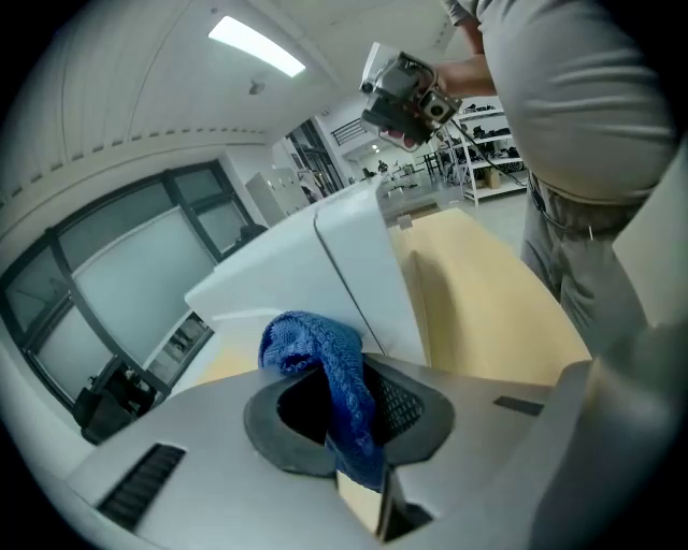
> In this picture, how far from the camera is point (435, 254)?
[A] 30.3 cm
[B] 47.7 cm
[B] 47.7 cm
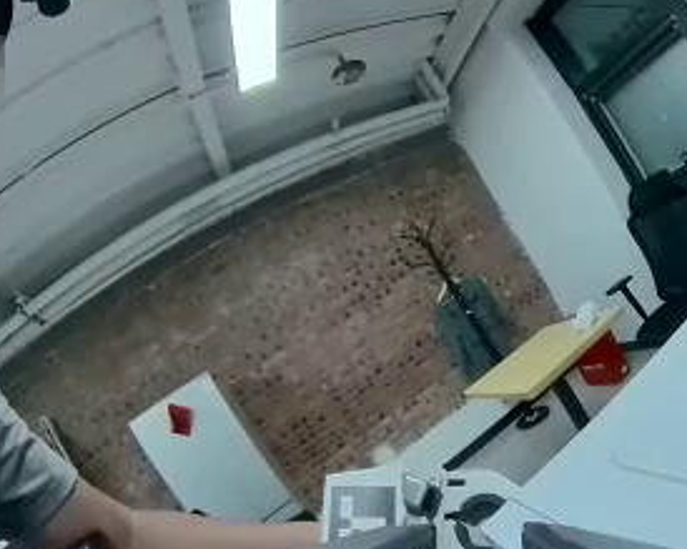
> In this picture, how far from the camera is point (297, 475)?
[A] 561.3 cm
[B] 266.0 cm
[B] 266.0 cm
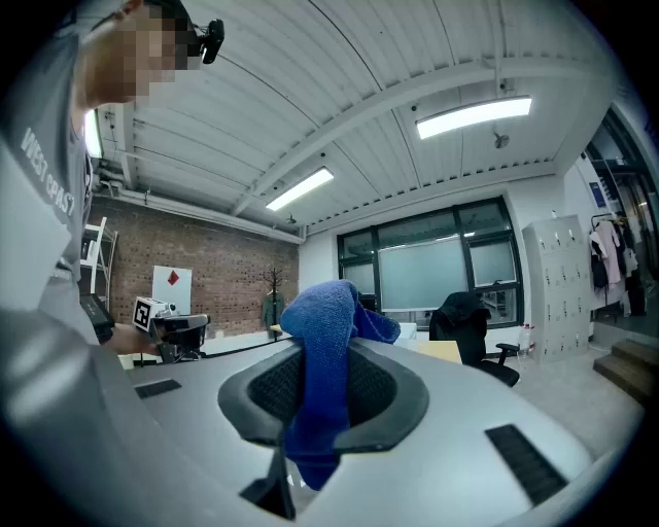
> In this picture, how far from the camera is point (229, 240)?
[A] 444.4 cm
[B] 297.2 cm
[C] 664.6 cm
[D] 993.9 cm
[B] 297.2 cm
